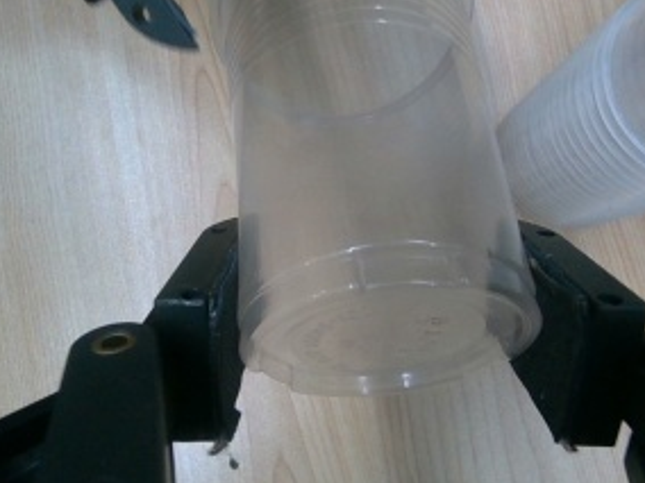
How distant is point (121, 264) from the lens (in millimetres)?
229

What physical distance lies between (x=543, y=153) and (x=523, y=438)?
5.11 inches

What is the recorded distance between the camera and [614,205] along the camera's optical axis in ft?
0.602

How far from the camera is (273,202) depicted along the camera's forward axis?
81 mm

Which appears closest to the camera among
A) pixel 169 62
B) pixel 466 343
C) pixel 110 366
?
pixel 110 366

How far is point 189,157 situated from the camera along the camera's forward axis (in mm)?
236

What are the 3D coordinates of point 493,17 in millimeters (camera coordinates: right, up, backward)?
(89, 117, -252)

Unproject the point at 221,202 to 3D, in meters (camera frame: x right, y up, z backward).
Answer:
(-0.048, 0.018, -0.234)

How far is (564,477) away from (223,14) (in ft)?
0.778

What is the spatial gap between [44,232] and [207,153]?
8.4cm

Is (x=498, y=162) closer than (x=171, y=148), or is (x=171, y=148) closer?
(x=498, y=162)

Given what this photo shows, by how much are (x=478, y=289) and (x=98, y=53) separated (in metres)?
0.237

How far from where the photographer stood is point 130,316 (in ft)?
0.741

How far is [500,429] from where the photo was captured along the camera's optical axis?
0.742ft

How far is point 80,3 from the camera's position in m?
0.243

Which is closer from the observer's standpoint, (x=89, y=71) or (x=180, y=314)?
(x=180, y=314)

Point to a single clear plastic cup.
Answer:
[357, 166]

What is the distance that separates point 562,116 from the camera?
178 millimetres
